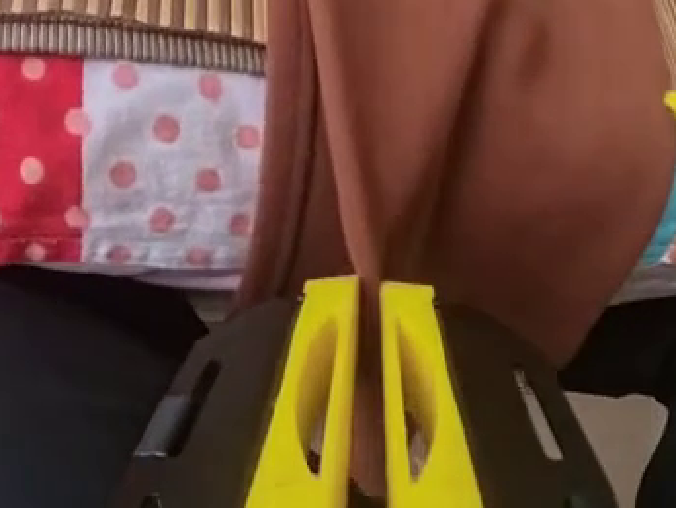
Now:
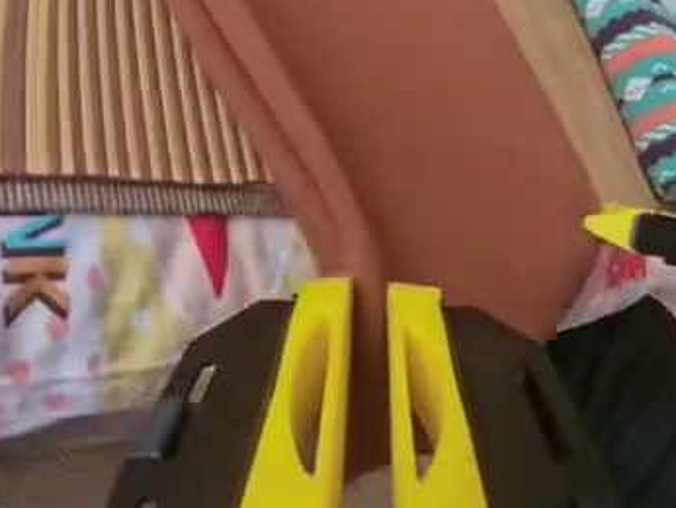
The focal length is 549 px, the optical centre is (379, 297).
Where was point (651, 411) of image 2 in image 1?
out of view
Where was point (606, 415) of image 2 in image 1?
out of view
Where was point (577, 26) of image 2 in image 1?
out of view
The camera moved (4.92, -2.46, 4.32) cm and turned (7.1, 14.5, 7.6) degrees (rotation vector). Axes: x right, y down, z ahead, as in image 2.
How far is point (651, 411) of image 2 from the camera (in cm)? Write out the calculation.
Same point in image 1: out of view, so can't triangulate
Depth by eye ~ 62.3 cm
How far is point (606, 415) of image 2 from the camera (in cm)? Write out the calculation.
Same point in image 1: out of view, so can't triangulate
Depth by eye ~ 62.8 cm
